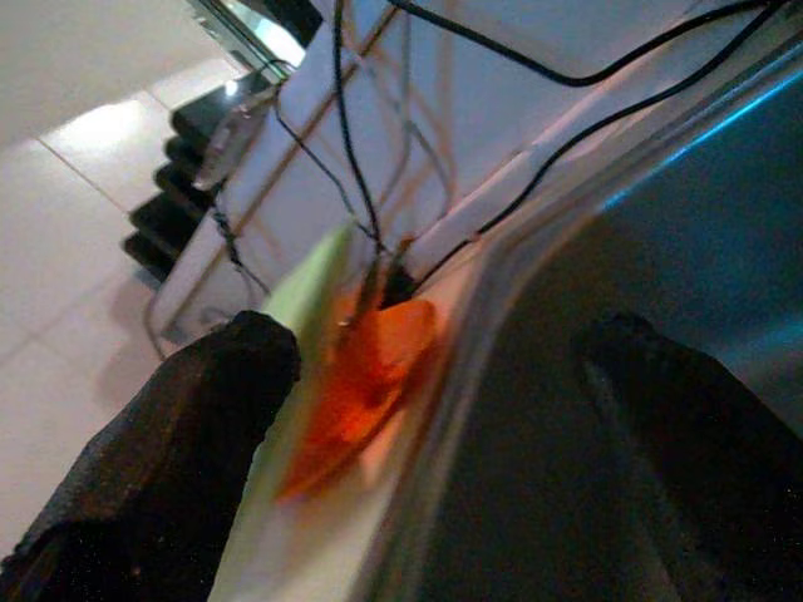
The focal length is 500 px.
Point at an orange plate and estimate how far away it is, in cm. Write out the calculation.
Pixel: (380, 351)
Edges: (303, 492), (410, 300)
Apparent span = √((410 - 303)² + (492 - 300)²) = 220 px
Physical span ≈ 17.5 cm
Distance from the camera = focal length × physical span / apparent span = 500 × 17.5 / 220 = 39.8 cm
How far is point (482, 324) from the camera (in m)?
0.351
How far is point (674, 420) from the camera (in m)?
0.075
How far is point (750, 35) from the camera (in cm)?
31.2
